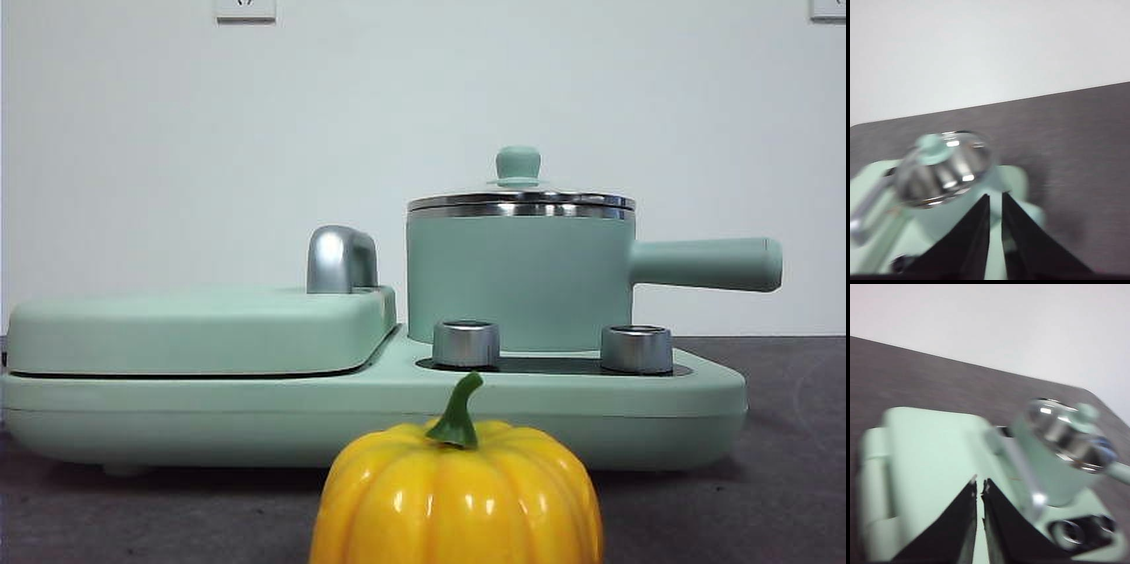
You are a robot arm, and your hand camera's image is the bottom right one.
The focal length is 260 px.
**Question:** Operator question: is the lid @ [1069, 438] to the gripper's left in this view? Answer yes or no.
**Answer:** no

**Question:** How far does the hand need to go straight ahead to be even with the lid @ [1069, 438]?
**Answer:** 255 mm

